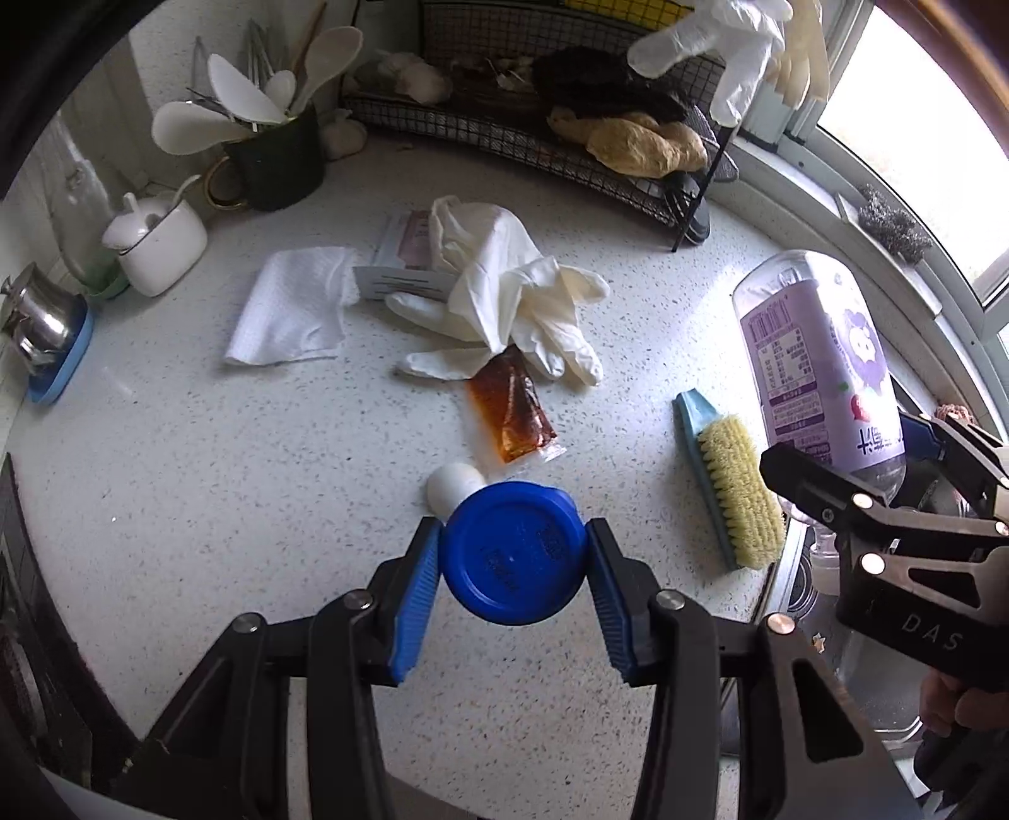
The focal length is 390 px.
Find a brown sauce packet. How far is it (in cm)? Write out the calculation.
Location: (514, 412)
Opposite edges: (488, 361), (529, 453)
Apparent size = √((529 − 488)² + (453 − 361)²) = 101 px
True size ≈ 5.7 cm
Distance = focal length × true size / apparent size = 390 × 5.7 / 101 = 22.0 cm
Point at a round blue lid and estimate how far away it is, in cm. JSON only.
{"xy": [513, 551], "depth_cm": 10.3}
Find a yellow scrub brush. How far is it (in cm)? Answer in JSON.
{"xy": [737, 491], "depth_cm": 17.8}
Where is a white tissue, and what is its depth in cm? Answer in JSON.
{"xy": [291, 310], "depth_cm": 21.5}
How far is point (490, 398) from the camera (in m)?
0.211
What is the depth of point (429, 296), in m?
0.224
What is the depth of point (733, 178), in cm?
22.5
